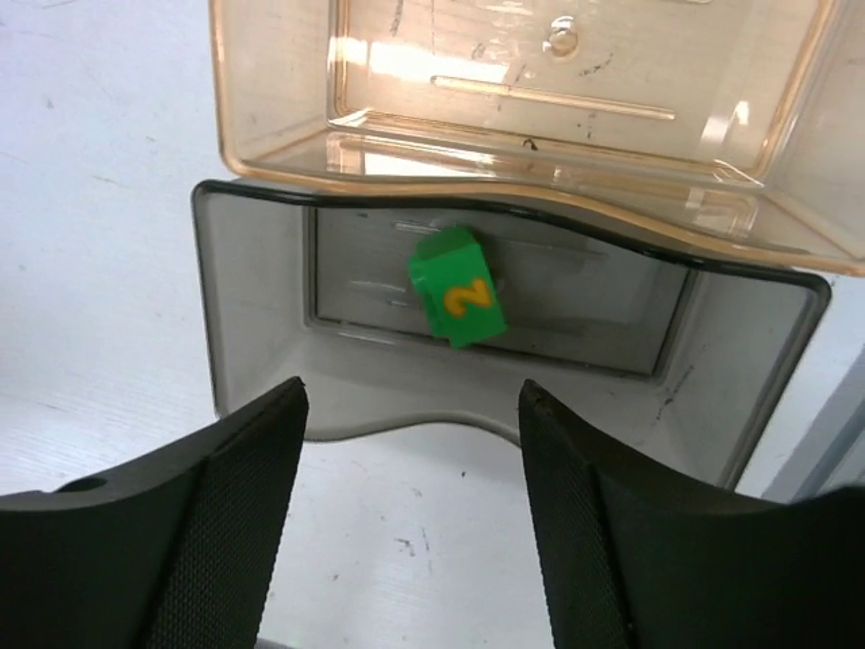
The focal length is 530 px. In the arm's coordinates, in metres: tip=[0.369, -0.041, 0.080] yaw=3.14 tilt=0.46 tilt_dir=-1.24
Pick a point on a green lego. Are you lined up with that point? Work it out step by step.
Green lego: pixel (449, 271)
Going straight down, the gripper lands at: (432, 335)
Error right in the picture: about 0.006 m
Error up in the picture: about 0.024 m
Picture right, in the arm's axes = (cos(yaw), sin(yaw)) = (cos(3.14), sin(3.14)) = (-1.000, 0.002)
Picture up, in the arm's axes = (-sin(yaw), cos(yaw)) = (-0.002, -1.000)
Move = error right * picture right + error up * picture up = 0.006 * (-1.000, 0.002) + 0.024 * (-0.002, -1.000) = (-0.006, -0.024) m
New position = tip + move = (0.369, -0.041) + (-0.006, -0.024) = (0.363, -0.065) m
Distance to move = sqrt((-0.006)^2 + (-0.024)^2) = 0.025 m
Lined up (within 0.02 m)? 0.025 >= 0.02, so no
